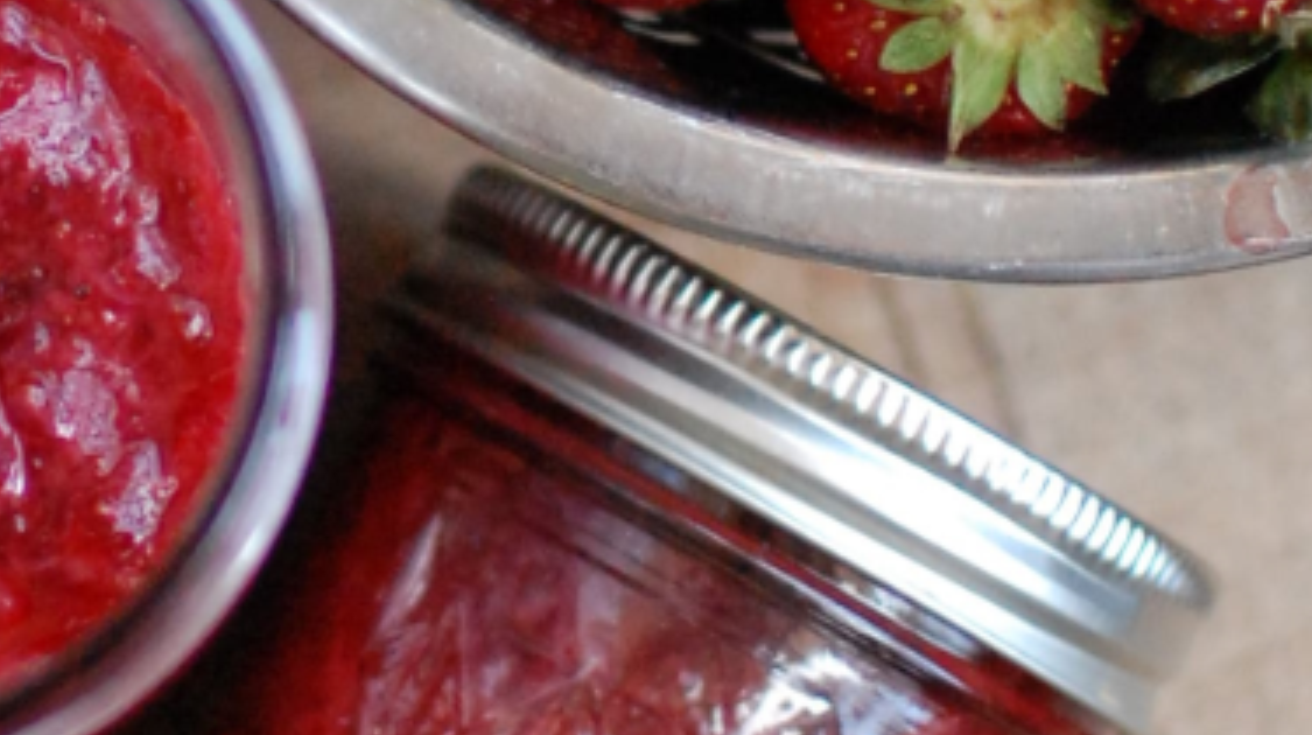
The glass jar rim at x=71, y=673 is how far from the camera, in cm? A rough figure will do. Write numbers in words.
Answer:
Thirty-three centimetres
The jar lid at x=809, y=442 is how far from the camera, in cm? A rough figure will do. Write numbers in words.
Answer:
Thirty-four centimetres
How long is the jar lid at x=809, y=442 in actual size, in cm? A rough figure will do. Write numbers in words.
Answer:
Seven centimetres
